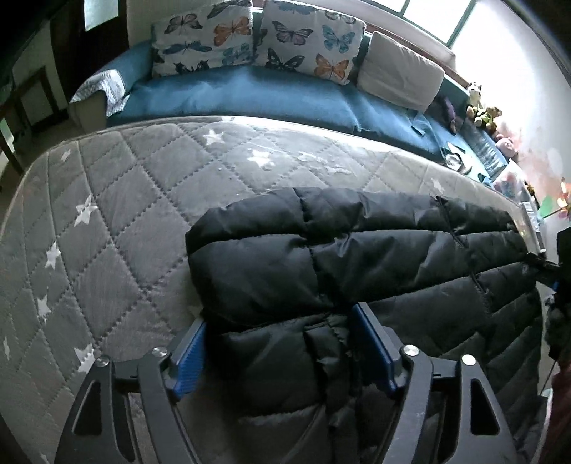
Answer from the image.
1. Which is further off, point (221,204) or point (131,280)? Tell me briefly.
It's point (221,204).
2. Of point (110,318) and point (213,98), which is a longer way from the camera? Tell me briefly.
Looks like point (213,98).
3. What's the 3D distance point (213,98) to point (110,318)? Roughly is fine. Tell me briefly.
Estimated: 102 cm.
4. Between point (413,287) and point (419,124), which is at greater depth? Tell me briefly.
The farther one is point (419,124).
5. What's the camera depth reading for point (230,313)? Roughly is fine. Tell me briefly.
Point (230,313) sits about 12 cm away.
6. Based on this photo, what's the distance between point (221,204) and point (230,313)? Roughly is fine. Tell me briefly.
Close to 10 cm.
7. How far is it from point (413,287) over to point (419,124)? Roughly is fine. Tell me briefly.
~142 cm
